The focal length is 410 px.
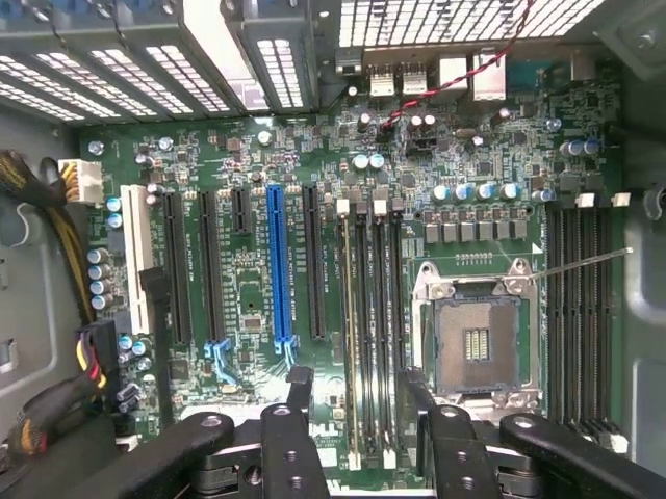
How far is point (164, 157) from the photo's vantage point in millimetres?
243

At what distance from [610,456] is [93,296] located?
0.851 ft

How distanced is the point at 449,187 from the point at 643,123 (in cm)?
11.1

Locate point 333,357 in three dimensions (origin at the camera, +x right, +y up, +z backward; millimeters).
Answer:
(1, -62, -250)

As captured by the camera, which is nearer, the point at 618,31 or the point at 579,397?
the point at 618,31

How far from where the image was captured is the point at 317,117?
9.51 inches

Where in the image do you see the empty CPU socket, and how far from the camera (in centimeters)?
(477,337), 24.8 centimeters

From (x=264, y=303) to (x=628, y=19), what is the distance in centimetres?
22.4

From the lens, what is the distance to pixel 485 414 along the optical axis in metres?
0.245

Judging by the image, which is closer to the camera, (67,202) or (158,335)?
(67,202)

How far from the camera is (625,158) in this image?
0.241 m

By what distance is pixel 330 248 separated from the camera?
24.6 centimetres

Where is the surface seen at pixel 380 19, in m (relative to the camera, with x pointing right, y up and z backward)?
(0.021, 0.102, -0.176)

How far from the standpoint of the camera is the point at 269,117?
9.51 inches

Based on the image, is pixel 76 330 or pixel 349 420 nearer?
pixel 76 330

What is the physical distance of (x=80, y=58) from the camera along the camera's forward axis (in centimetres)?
15.1

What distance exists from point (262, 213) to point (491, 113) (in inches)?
5.81

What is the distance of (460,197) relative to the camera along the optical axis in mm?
235
